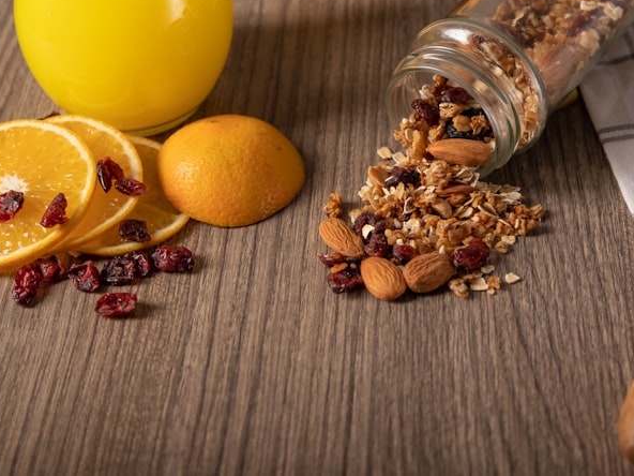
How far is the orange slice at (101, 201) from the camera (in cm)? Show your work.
Endpoints: (71, 115), (71, 250)
True size ≈ 4.9 cm
Size in the image = 250 − 115 = 135 px
Focal length ≈ 2280 px
Depth = focal length × true size ÷ size in the image = 2280 × 4.9 ÷ 135 = 82.8 cm
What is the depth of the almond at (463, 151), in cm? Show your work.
Endpoints: (427, 146), (490, 158)
True size ≈ 2.3 cm
Size in the image = √((490 − 427)² + (158 − 146)²) = 64 px
Depth = focal length × true size ÷ size in the image = 2280 × 2.3 ÷ 64 = 81.9 cm
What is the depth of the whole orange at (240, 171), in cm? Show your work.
Endpoints: (158, 172), (305, 172)
True size ≈ 5.4 cm
Size in the image = 305 − 158 = 147 px
Depth = focal length × true size ÷ size in the image = 2280 × 5.4 ÷ 147 = 83.8 cm
